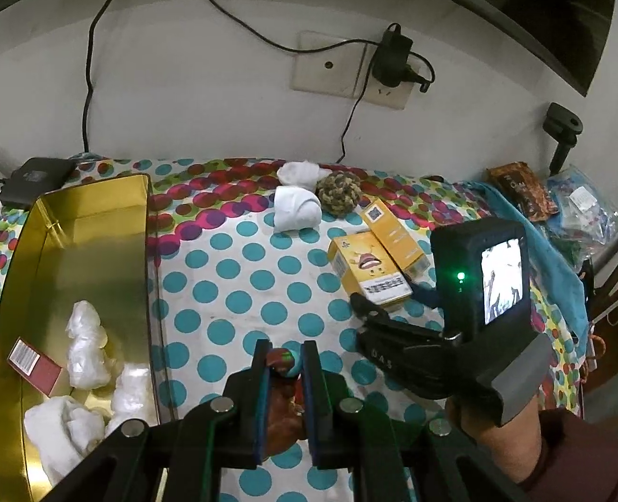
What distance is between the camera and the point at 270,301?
10.66 inches

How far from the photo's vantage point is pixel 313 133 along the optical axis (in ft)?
1.34

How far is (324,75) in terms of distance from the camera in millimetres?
335

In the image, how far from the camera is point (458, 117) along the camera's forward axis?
1.323 feet

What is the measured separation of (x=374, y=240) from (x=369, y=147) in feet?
0.66

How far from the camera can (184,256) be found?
0.925ft

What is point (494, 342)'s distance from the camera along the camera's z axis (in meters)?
0.13

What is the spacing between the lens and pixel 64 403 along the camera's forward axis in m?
0.12

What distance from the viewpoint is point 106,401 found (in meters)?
0.17

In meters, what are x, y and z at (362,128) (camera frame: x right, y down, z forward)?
(0.083, -0.186, 0.410)

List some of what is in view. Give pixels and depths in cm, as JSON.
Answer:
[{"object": "gold tin", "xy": [53, 246], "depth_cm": 24.1}, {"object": "polka-dot cloth", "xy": [233, 284], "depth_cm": 27.3}, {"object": "small reddish-brown toy", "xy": [285, 360], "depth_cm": 11.1}]

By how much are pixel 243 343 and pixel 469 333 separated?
18.0 cm

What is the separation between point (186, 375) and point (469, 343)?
0.682ft

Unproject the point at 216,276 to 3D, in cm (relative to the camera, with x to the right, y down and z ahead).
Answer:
(-9.0, 2.4, 27.5)

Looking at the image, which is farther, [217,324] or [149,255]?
[217,324]

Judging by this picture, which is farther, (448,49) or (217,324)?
(448,49)

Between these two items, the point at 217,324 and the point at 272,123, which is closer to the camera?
the point at 217,324

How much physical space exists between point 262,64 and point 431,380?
0.38 meters
